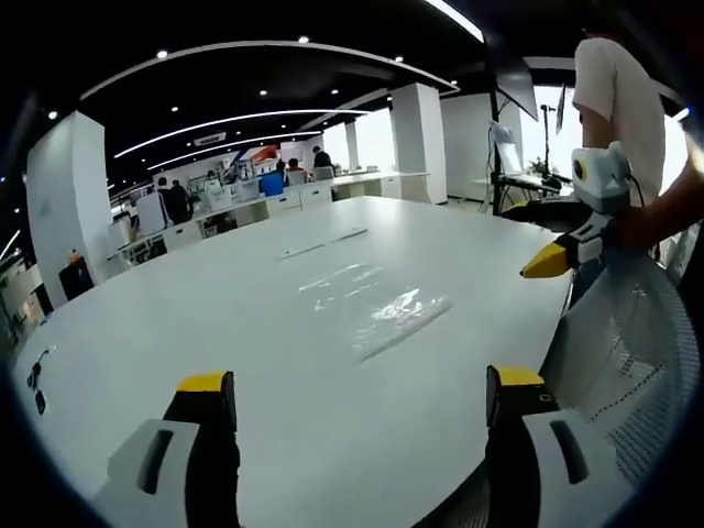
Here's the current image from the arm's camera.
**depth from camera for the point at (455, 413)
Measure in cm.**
17.8cm

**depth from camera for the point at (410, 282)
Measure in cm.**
41.9cm

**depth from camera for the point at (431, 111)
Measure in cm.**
382.1cm

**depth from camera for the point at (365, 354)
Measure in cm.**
27.0cm

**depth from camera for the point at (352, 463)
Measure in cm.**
14.6cm

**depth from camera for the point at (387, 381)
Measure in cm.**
23.0cm

